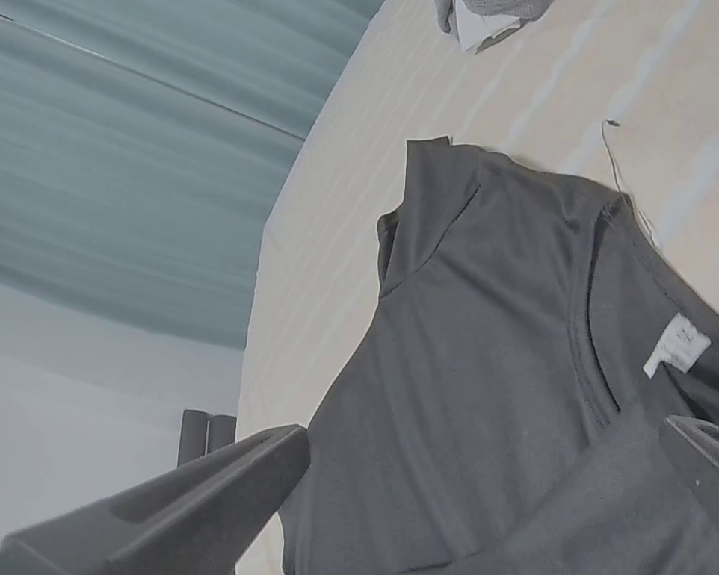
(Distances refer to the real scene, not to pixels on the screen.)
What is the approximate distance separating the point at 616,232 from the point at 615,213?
0.011 metres

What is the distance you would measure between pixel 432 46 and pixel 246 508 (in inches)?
23.07

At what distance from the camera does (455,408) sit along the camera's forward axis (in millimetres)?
264

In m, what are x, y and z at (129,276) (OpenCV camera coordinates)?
(-1.289, -0.032, 2.112)

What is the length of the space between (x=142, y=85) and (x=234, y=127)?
41.3 centimetres

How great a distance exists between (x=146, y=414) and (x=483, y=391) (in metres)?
2.533

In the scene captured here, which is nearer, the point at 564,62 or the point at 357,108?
the point at 564,62

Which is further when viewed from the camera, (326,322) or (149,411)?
(149,411)

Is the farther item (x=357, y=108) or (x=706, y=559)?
(x=357, y=108)

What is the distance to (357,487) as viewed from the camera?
1.216 ft

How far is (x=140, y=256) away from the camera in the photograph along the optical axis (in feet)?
6.622

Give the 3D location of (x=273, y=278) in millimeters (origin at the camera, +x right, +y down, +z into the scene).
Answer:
(-239, -22, 1110)

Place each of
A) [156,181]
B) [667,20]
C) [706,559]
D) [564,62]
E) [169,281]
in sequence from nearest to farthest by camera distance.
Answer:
[706,559], [667,20], [564,62], [156,181], [169,281]

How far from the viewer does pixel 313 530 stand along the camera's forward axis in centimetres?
45.4

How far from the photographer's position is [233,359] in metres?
2.655

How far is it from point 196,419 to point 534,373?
2502 millimetres

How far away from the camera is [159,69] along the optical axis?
134.2cm

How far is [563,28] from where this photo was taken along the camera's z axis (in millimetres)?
239

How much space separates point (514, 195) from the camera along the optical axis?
0.236 m

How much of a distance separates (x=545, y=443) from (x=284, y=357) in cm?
64.9

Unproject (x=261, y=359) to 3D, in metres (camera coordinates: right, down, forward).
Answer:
(-0.249, 0.181, 1.004)

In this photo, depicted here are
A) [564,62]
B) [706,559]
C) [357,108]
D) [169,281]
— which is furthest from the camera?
[169,281]

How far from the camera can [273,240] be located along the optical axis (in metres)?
1.367
